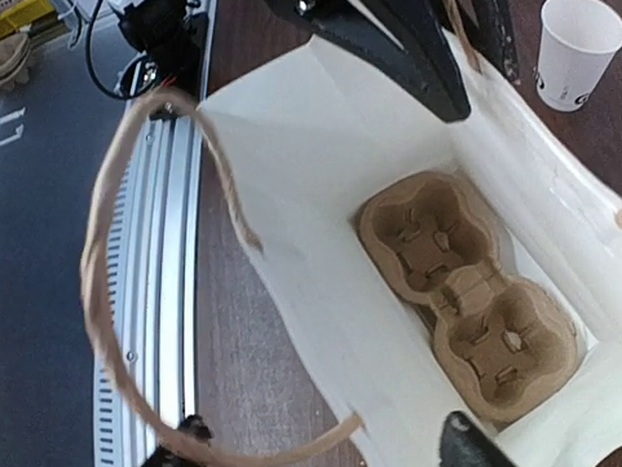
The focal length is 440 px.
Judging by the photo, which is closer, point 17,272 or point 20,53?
point 17,272

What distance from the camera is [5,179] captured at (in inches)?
22.97

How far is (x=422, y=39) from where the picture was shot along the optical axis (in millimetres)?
114

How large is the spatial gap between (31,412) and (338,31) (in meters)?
0.538

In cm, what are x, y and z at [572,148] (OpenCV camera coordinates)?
(27.8, -8.7, 40.4)

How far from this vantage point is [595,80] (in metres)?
0.364

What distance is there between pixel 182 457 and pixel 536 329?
301mm

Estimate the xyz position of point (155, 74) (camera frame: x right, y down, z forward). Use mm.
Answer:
(-222, -224, 570)

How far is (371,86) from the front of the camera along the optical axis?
255mm

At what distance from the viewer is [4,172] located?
1.940 ft

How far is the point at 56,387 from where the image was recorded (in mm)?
435

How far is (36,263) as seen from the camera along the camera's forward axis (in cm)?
50.5

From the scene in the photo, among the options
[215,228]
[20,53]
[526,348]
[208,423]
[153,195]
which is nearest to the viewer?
[526,348]

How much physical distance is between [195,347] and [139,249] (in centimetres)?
13.7

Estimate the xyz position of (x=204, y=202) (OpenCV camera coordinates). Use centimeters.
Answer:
(-11.8, -3.4, 47.9)

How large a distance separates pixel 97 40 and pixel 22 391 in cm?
57.4

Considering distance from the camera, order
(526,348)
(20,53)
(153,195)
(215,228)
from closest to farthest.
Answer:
(526,348)
(215,228)
(153,195)
(20,53)

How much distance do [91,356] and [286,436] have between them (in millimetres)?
238

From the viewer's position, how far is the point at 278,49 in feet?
1.786

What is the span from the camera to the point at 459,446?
0.081 meters

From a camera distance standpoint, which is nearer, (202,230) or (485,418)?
(485,418)

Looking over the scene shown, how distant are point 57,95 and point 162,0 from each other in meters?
0.310

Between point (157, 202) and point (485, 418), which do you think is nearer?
point (485, 418)
